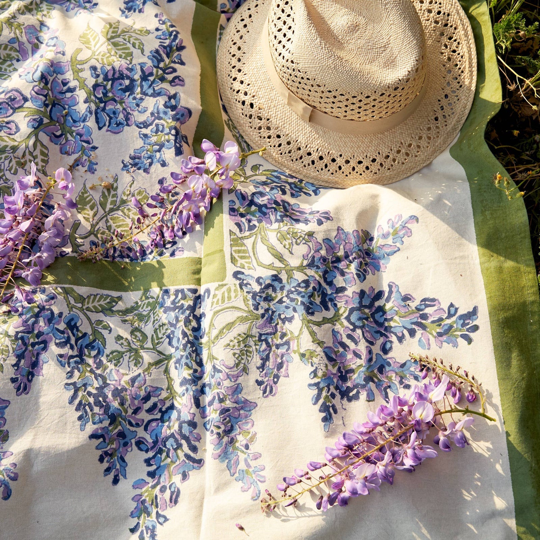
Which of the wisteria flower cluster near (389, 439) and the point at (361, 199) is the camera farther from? I'd go with the point at (361, 199).
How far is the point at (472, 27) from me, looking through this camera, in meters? Estimated at 1.056 meters.
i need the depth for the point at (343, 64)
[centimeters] I'd estimate 94.2 centimeters.
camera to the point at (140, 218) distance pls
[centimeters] Estimated at 100.7 centimeters.
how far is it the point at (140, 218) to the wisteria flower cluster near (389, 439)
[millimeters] Just about 437 millimeters.
